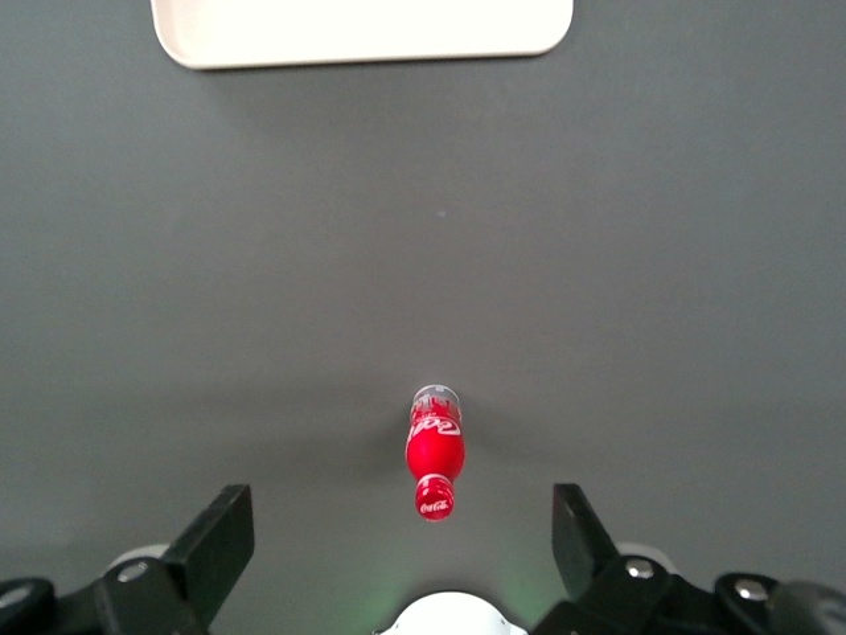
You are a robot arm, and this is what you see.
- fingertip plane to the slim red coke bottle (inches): 10.6
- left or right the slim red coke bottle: right
